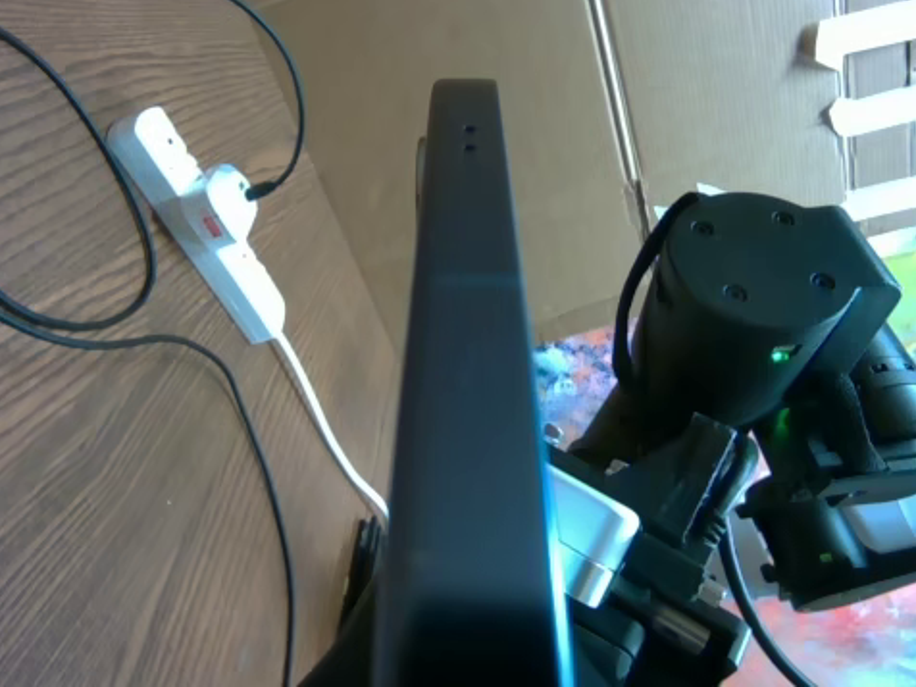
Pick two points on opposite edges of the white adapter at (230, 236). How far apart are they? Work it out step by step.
Physical span ≈ 19.9 cm
Edge pixels: (141, 114), (284, 310)
Span in the image = √((284 - 141)² + (310 - 114)²) = 243 px
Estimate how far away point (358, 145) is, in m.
0.900
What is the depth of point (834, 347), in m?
0.213
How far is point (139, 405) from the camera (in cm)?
39.0
